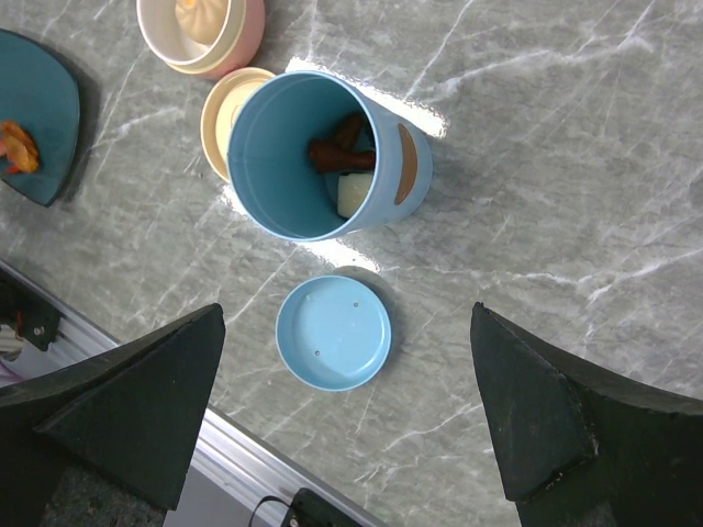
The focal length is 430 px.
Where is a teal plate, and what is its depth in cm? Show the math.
Pixel: (37, 88)
Endpoints: (40, 46), (40, 203)
Size in pixels = 203 - 46 = 157 px
Actual size ≈ 18.8 cm
Distance from the camera = focal length * actual size / size in pixels = 430 * 18.8 / 157 = 51.5 cm
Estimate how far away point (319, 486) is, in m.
0.49
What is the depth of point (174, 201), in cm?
50.0
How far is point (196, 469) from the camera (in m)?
0.55
